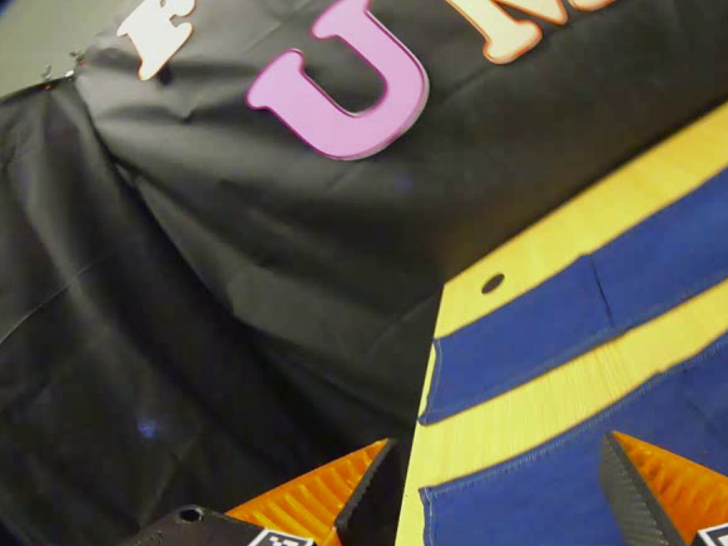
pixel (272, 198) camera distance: 74 centimetres.
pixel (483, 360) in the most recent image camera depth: 55 centimetres.
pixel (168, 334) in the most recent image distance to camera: 85 centimetres.
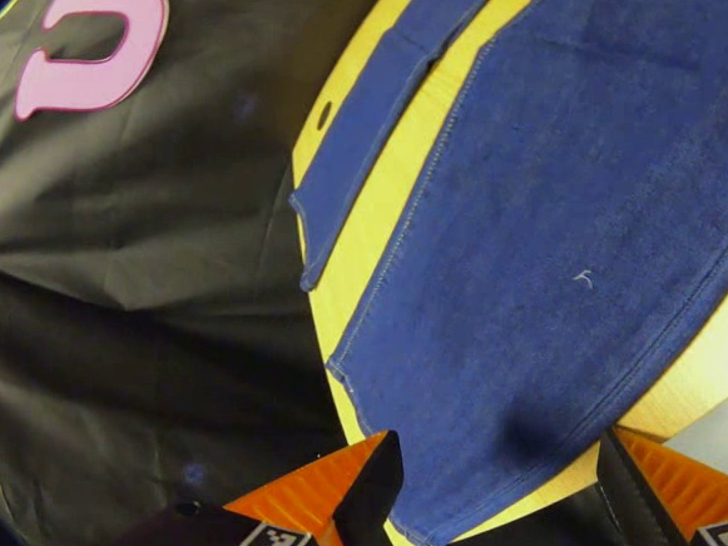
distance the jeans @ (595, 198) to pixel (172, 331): 88 centimetres.
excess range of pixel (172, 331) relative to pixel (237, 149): 19 centimetres.
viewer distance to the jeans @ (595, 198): 14 centimetres.
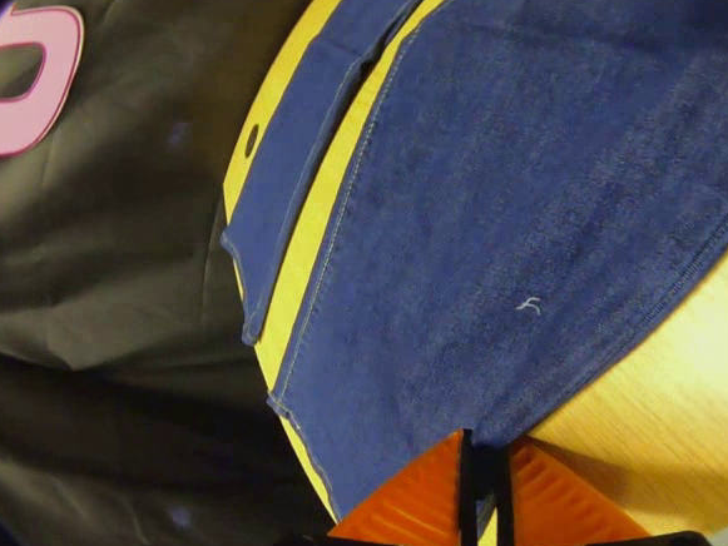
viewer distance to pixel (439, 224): 16 centimetres.
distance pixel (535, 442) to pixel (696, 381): 6 centimetres.
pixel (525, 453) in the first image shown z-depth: 34 centimetres.
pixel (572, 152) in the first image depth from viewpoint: 57 centimetres.
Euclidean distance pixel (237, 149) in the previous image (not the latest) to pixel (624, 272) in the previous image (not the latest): 64 centimetres.
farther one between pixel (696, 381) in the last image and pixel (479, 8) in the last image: Pixel (479, 8) in the last image.
